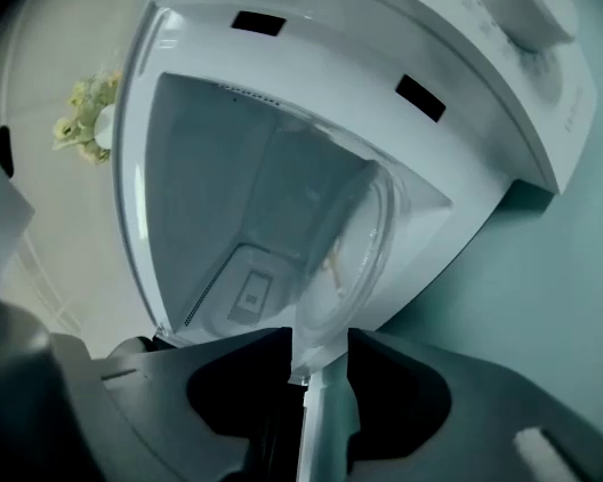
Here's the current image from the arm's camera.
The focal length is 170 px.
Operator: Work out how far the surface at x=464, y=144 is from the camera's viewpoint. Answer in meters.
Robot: 0.057 m
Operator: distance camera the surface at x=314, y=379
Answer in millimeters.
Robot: 214 mm
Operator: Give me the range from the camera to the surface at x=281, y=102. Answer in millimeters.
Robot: 65 mm
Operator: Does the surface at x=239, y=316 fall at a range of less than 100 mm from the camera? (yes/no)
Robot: no
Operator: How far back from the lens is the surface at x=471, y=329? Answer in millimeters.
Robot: 69 mm
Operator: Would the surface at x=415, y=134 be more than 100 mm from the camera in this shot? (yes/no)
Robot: no
